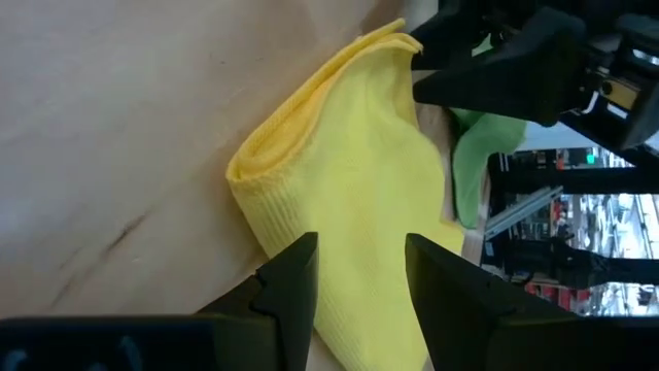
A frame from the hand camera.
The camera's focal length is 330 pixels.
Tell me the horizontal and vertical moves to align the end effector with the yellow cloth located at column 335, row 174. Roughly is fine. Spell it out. left one centimetre, then up one centimetre
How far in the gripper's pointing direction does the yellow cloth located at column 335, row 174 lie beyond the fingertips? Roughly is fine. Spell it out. four centimetres
